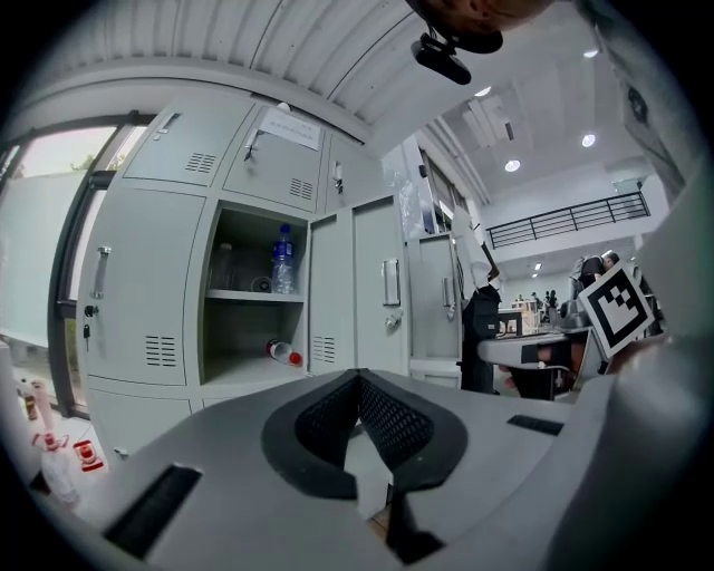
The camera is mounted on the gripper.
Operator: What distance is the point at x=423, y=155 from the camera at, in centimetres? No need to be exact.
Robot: 331 cm
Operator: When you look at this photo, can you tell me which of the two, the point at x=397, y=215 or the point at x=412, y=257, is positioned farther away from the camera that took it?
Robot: the point at x=412, y=257
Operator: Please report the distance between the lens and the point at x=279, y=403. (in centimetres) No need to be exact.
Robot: 7 cm
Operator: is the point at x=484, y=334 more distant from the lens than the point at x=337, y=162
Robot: yes
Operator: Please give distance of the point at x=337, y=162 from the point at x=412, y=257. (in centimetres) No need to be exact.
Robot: 46 cm
